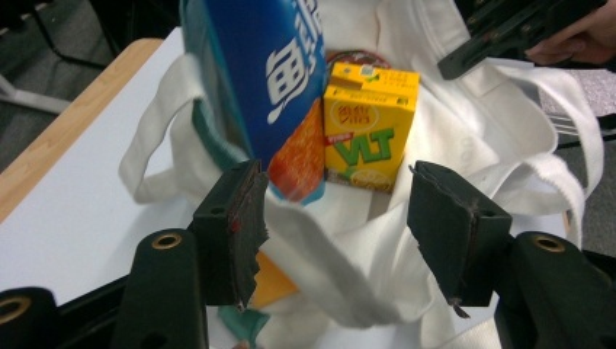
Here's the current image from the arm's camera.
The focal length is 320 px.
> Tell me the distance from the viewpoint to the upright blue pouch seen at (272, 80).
about 6.8 inches
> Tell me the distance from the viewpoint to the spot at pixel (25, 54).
about 63.1 inches
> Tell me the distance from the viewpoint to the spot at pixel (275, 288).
about 7.4 inches
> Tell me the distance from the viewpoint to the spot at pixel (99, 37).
about 65.4 inches
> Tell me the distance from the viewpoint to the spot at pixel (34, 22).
about 70.3 inches
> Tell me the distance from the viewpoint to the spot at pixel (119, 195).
about 12.3 inches
